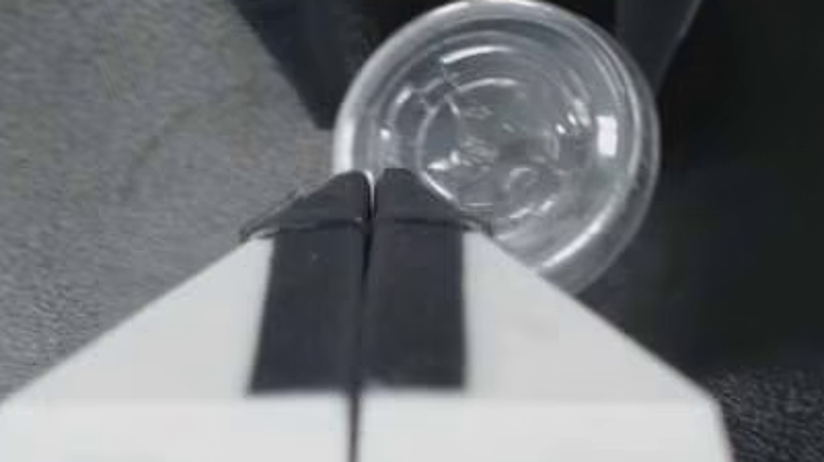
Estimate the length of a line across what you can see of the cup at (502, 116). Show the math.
True size ≈ 4.4 cm
Edge pixels: (377, 51), (652, 194)
Size in the image = √((652 - 377)² + (194 - 51)²) = 310 px
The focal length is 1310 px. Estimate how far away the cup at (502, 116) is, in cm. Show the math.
Distance = focal length · true size / size in the image = 1310 · 4.4 / 310 = 18.6 cm
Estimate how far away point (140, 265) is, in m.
0.232
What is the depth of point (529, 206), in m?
0.167
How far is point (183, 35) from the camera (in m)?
0.245
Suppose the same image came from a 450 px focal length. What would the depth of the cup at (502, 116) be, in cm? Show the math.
Distance = focal length · true size / size in the image = 450 · 4.4 / 310 = 6.4 cm
